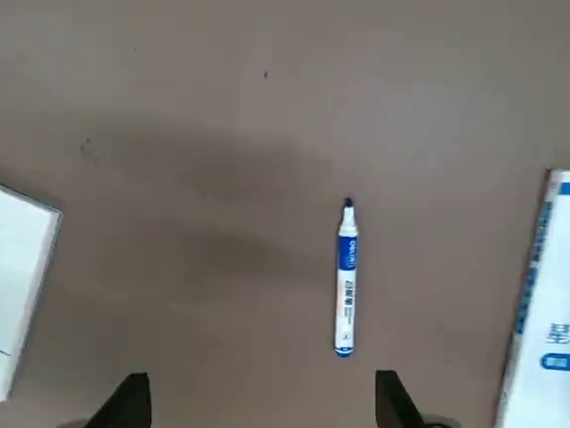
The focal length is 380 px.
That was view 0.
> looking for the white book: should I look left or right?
Left
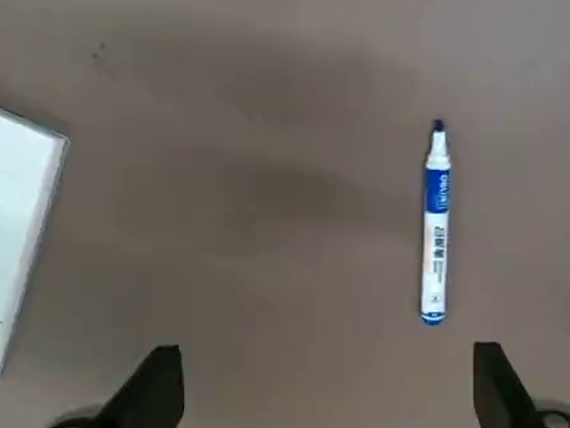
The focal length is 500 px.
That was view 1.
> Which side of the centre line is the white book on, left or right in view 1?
Left
